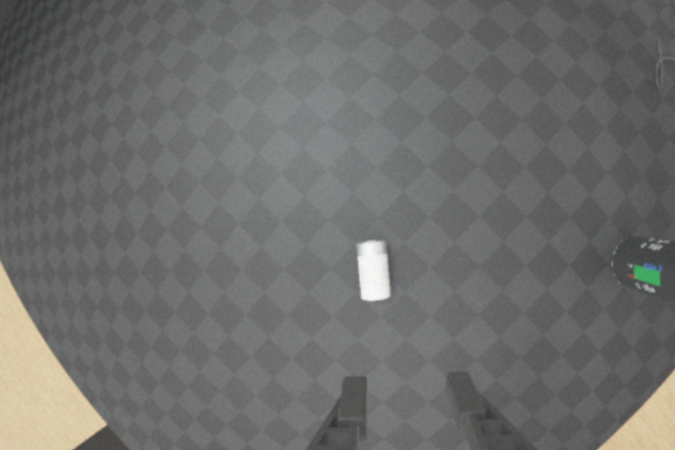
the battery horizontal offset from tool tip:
1 cm to the left
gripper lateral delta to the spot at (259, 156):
12 cm to the left
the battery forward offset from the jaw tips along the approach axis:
20 cm
